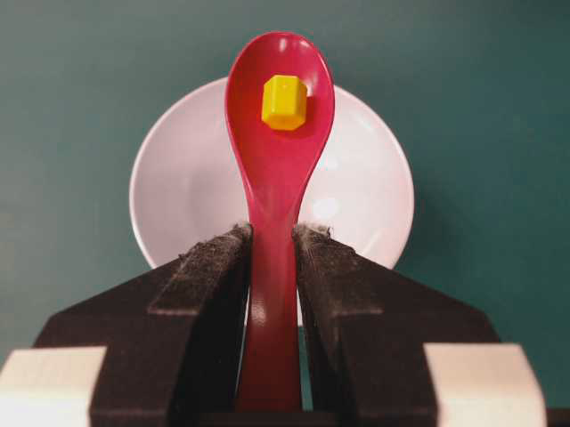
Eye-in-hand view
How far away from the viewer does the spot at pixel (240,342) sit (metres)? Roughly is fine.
0.13

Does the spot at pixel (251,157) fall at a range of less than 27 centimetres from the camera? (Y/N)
Y

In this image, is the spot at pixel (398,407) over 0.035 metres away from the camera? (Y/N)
Y

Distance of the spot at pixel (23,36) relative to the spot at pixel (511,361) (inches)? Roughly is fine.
18

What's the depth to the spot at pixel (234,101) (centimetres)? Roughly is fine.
17

